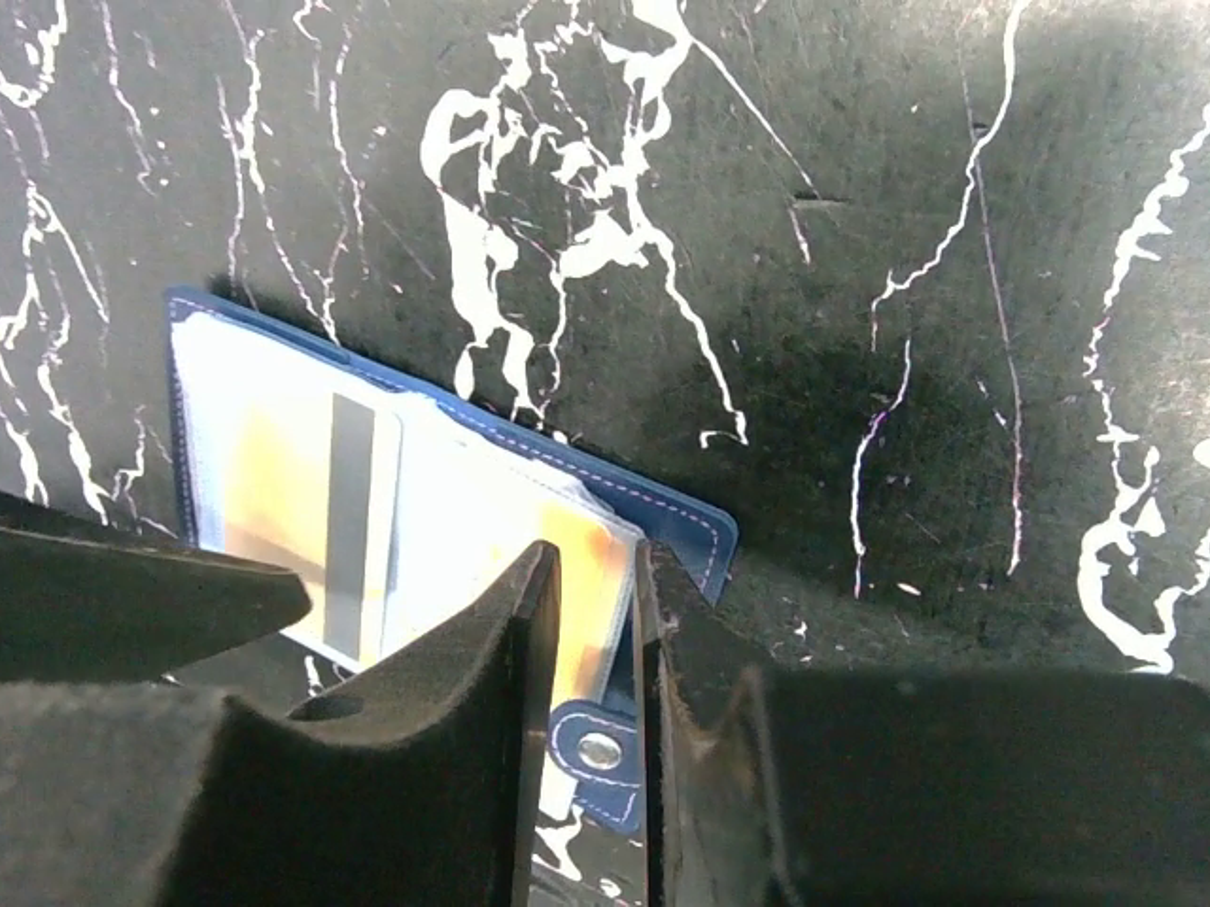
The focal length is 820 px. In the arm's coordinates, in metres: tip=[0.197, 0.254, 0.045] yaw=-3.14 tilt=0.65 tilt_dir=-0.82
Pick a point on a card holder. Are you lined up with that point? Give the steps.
Card holder: pixel (681, 520)
Spot straight below the gripper: (661, 493)
Error right in the picture ≈ 0.005 m
Error up in the picture ≈ -0.006 m
Picture right, in the arm's axes = (cos(yaw), sin(yaw)) = (cos(-3.14), sin(-3.14)) = (-1.000, -0.002)
Picture up, in the arm's axes = (-sin(yaw), cos(yaw)) = (0.002, -1.000)
Move = error right · picture right + error up · picture up = 0.005 · (-1.000, -0.002) + (-0.006) · (0.002, -1.000) = (-0.005, 0.006) m
New position = tip + move = (0.197, 0.254) + (-0.005, 0.006) = (0.192, 0.260) m
Distance to move = √((-0.005)² + 0.006²) = 0.008 m
Lined up (within 0.02 m)? 0.008 < 0.02, so yes
